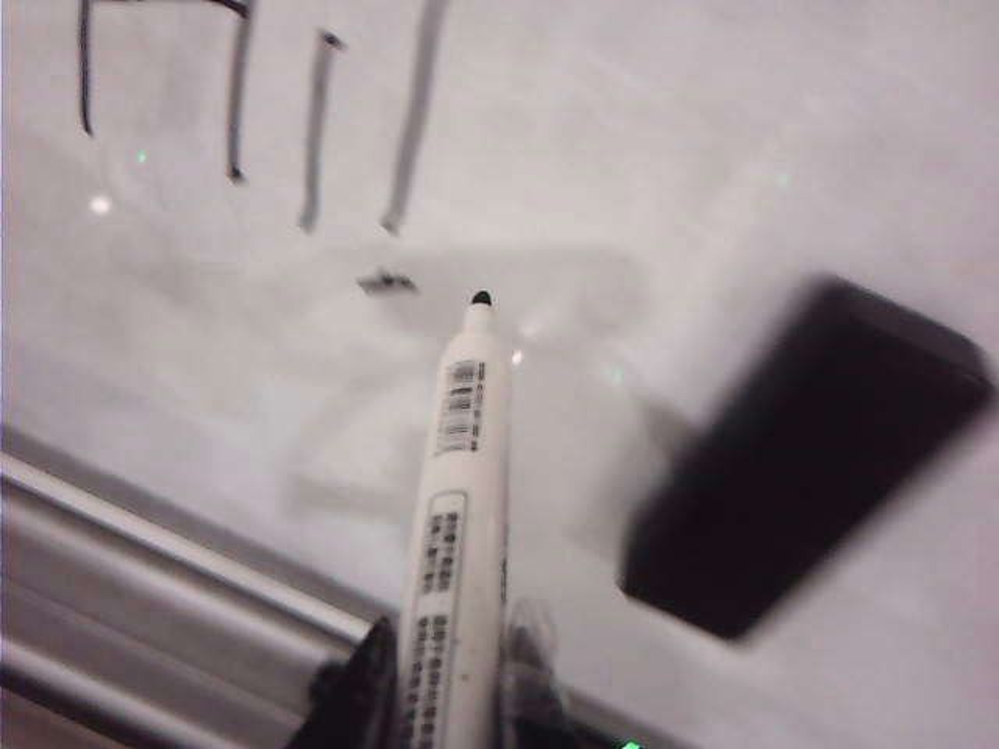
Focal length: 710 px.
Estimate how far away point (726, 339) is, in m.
0.214
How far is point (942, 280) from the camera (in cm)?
19.0
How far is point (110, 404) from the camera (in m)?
0.299
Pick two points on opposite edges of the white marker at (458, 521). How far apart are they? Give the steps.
True span ≈ 1.4 cm
Edges: (416, 518), (506, 525)
Apparent span = √((506 - 416)² + (525 - 518)²) = 90 px
